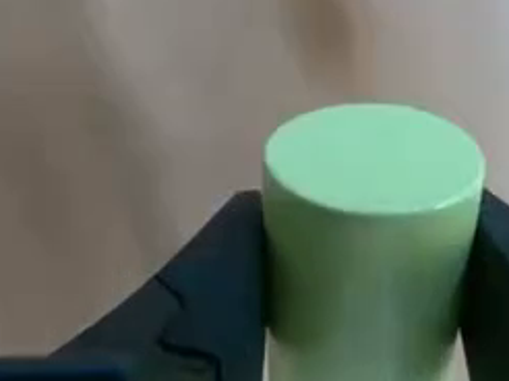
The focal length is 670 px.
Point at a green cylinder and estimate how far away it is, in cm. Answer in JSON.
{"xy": [371, 164], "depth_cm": 8.5}
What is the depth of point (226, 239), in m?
0.09
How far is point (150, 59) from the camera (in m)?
0.12
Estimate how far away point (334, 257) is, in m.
0.08
